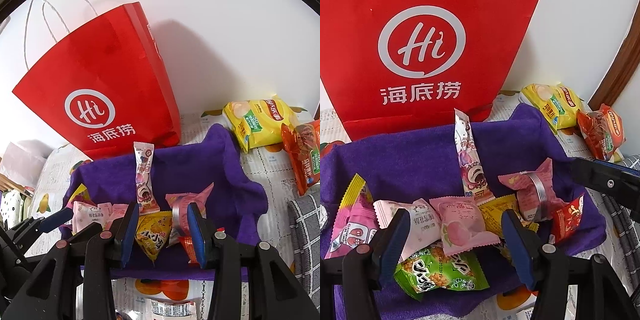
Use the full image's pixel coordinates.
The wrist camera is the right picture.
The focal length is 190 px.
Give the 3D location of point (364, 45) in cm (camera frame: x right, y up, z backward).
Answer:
(-9.8, 10.5, -11.7)

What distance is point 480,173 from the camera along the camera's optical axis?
21.9 centimetres

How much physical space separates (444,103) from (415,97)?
0.04 m

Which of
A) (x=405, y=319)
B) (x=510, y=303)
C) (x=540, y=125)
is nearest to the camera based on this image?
(x=405, y=319)

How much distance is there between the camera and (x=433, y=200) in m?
0.19

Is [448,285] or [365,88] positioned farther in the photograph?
[365,88]

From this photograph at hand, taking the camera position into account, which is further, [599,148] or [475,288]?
[599,148]

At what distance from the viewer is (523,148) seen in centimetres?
29.0

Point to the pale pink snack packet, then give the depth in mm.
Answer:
(465,227), 168 mm

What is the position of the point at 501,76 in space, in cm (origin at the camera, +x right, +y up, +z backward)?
(3.0, 10.6, -21.9)

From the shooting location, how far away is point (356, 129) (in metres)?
0.21

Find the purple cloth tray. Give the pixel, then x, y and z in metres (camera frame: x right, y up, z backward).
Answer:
(405, 164), at (-0.096, -0.005, -0.224)

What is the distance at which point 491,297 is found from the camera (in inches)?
6.34

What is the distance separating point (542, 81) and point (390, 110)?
1.207 ft

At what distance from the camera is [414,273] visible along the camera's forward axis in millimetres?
128

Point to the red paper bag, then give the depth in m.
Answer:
(423, 46), 0.145 m

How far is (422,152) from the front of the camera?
235 mm

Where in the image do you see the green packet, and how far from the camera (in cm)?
(441, 272), 13.0 cm

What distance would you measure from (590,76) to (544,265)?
0.58 meters

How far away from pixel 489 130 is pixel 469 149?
0.186 feet

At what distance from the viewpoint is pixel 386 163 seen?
214mm
